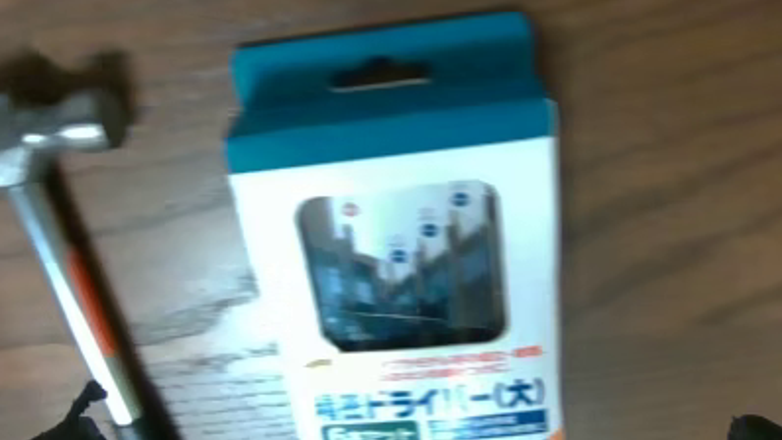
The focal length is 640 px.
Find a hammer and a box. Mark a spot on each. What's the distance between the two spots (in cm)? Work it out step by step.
Hammer: at (8, 134), depth ≈ 15.4 cm
Box: at (391, 142), depth ≈ 14.6 cm
Difference in the image plane ≈ 9.4 cm
Depth difference = 15.4 - 14.6 = 0.8 cm
Total distance = √(difference in the image plane² + depth difference²) = √(9.4² + 0.8²) = 9.4 cm
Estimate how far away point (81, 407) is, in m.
0.20
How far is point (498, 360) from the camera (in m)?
0.17
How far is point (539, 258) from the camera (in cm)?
15.6
